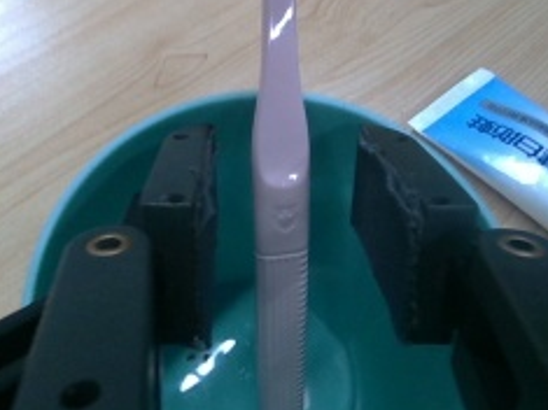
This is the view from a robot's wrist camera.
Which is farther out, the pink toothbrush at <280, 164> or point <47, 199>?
Point <47, 199>.
